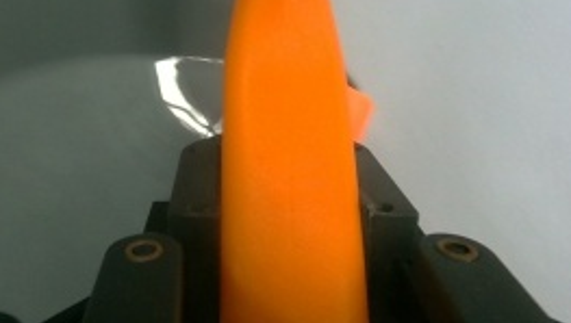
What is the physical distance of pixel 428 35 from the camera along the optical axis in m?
0.18

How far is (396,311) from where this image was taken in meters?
0.08

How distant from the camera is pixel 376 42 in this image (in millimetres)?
176

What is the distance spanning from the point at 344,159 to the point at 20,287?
11.3cm

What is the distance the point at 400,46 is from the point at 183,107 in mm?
81

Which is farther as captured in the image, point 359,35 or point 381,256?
point 359,35

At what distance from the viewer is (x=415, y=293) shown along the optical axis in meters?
0.07

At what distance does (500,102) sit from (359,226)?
0.11 metres

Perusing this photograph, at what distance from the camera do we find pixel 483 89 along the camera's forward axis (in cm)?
17.2

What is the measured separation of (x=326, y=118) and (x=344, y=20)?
0.341 feet

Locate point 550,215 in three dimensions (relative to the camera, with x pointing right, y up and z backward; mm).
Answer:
(82, -17, -159)

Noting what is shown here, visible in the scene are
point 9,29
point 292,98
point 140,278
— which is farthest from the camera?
point 9,29

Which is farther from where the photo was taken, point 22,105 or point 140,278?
point 22,105

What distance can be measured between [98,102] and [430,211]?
0.12 m

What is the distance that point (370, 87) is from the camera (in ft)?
0.56

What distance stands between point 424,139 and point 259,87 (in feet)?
0.31

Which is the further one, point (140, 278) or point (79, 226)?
point (79, 226)

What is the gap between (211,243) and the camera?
78mm

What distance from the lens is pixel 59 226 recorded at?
0.471ft

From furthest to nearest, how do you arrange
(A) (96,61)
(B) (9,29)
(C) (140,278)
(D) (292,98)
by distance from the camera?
(A) (96,61)
(B) (9,29)
(D) (292,98)
(C) (140,278)

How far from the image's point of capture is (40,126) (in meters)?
0.15

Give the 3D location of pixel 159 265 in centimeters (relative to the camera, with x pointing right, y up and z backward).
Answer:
(-1.9, -1.5, -6.8)

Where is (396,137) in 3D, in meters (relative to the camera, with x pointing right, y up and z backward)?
(0.036, 0.008, -0.163)
